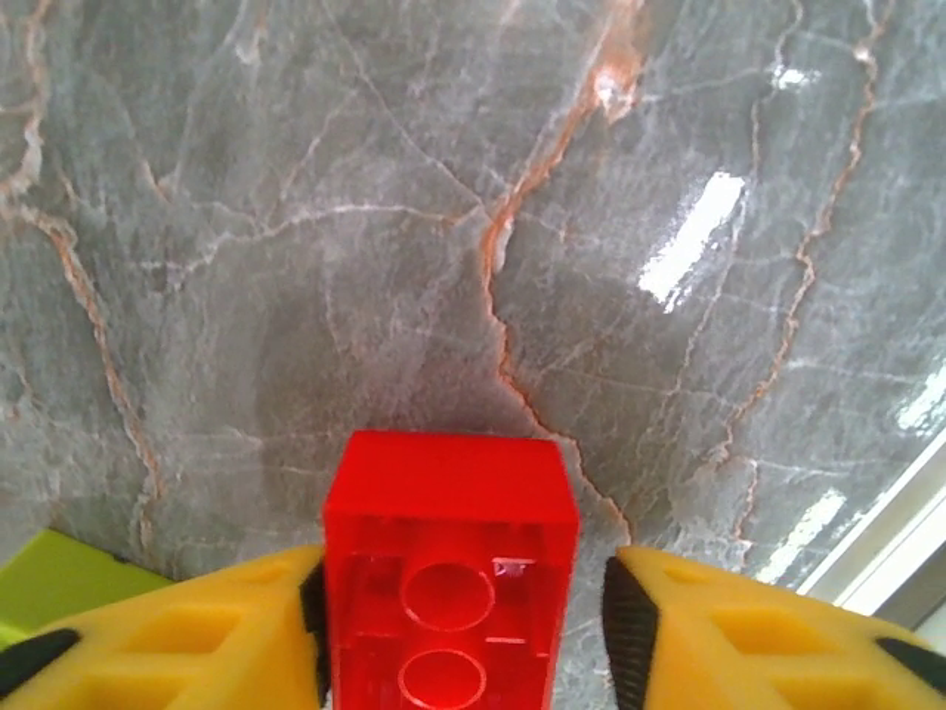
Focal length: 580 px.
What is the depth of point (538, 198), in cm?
8.0
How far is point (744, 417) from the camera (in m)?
0.09
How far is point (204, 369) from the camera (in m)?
0.09
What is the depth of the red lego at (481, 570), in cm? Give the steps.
Real span ≈ 3.1 cm
Endpoints: (325, 570), (571, 570)
Apparent span = 571 − 325 = 246 px
Depth = focal length × real span ÷ apparent span = 580 × 3.1 ÷ 246 = 7.3 cm
